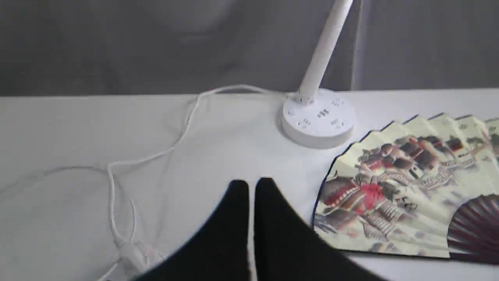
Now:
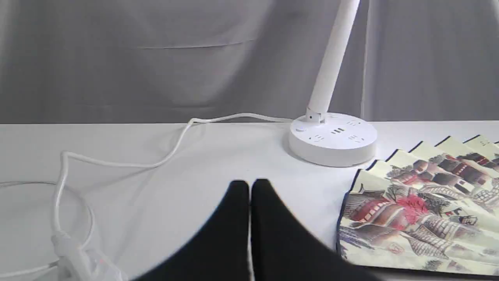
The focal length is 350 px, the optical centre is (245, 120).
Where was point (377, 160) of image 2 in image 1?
[352, 144]
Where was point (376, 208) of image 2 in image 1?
[344, 195]
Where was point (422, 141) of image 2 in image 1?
[392, 121]
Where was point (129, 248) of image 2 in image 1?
[163, 231]
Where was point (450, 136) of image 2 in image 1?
[417, 115]
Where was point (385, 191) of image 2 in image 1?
[353, 178]
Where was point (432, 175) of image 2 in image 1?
[393, 159]
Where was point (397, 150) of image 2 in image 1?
[371, 131]
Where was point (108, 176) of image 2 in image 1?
[136, 159]
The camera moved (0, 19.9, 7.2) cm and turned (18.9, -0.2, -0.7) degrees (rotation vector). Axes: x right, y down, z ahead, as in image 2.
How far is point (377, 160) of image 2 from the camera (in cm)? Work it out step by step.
In image 1: (352, 144)
Lens distortion: small
Corrected for the turn = (352, 144) rotated by (-18.9, 0.2, 0.7) degrees = (361, 269)
Disparity in y = 269 - 160 = 109 px
Pixels from centre = 269 - 120 = 149 px
Depth = (focal length × move down - pixels from centre × move ahead) / disparity = (350 × 19.9 - 149 × 7.2) / 109 = (6965 - 1072.8) / 109 = 5892.2 / 109 = 54.1 cm
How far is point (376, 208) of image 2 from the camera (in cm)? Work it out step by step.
In image 1: (344, 195)
Lens distortion: small
Corrected for the turn = (344, 195) rotated by (-18.9, 0.2, 0.7) degrees = (358, 332)
Disparity in y = 332 - 208 = 124 px
Pixels from centre = 332 - 120 = 212 px
Depth = (focal length × move down - pixels from centre × move ahead) / disparity = (350 × 19.9 - 212 × 7.2) / 124 = (6965 - 1526.4) / 124 = 5438.6 / 124 = 43.9 cm
